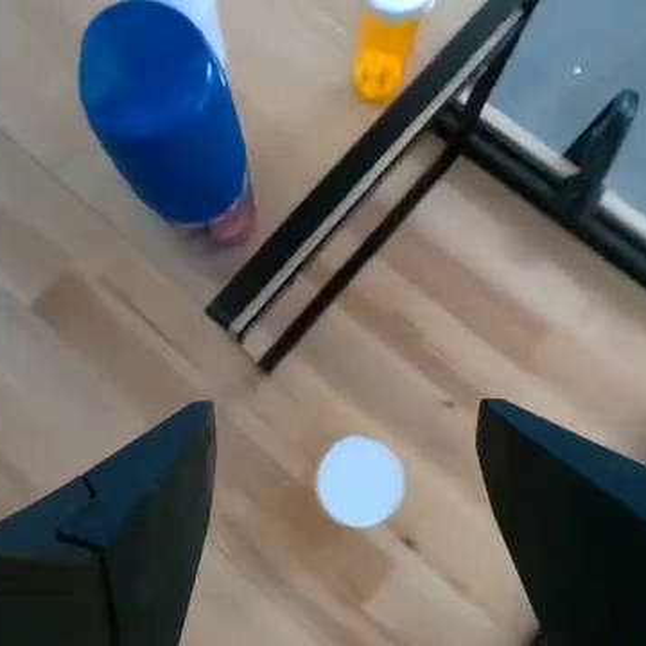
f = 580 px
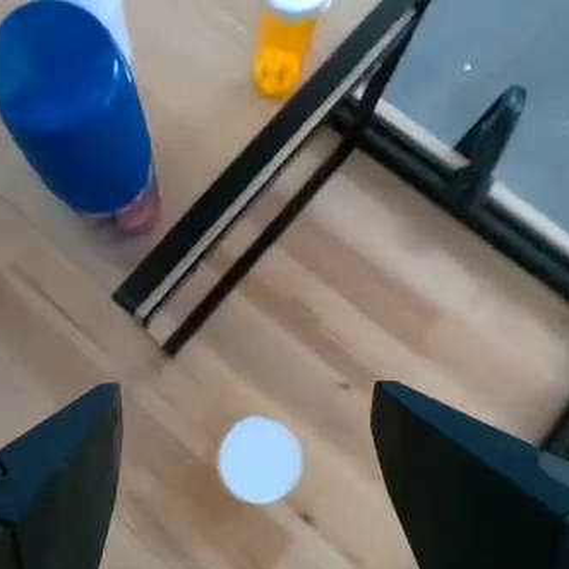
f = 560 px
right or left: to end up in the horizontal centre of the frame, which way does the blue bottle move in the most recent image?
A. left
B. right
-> B.
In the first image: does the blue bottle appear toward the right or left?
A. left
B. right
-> A.
